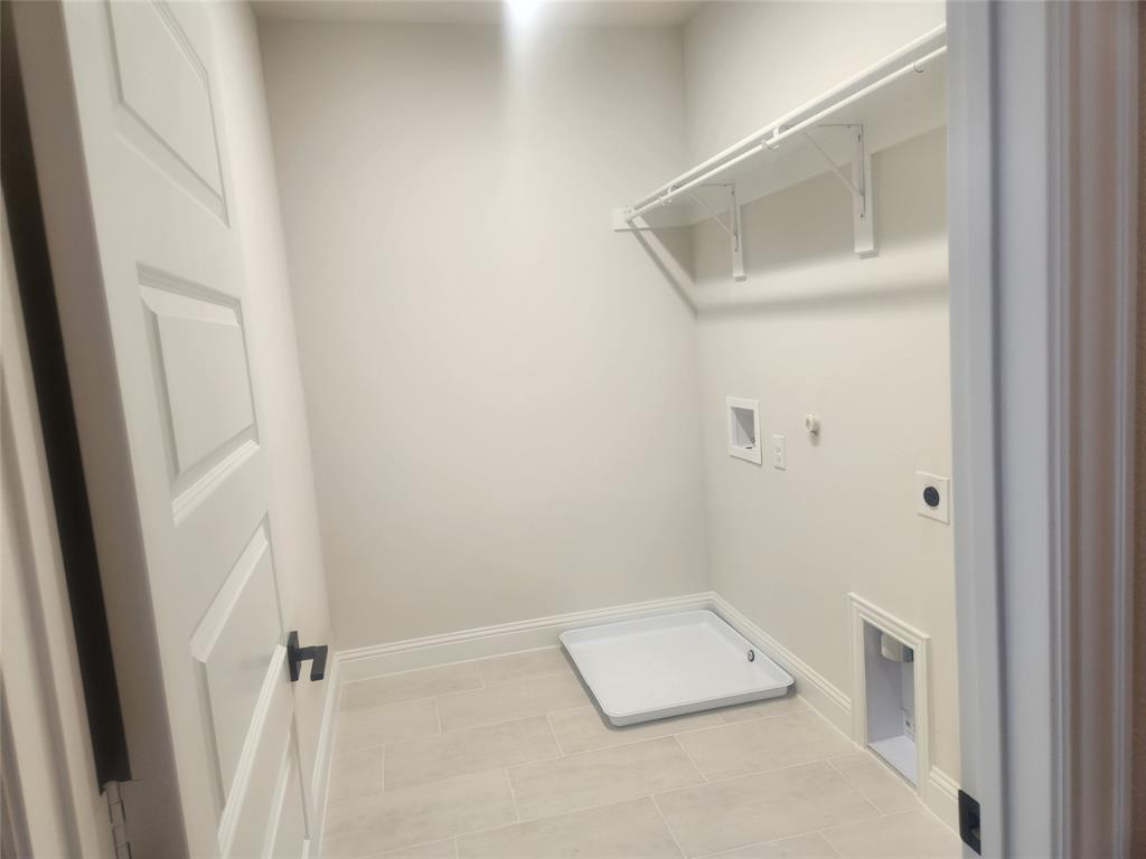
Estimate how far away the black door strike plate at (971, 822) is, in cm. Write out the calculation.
Edges: (960, 788), (979, 855)
True size ≈ 7.4 cm
Size in the image = sqrt((979 - 960)^2 + (855 - 788)^2) = 70 px
Focal length ≈ 760 px
Distance from the camera = focal length * true size / size in the image = 760 * 7.4 / 70 = 80.3 cm
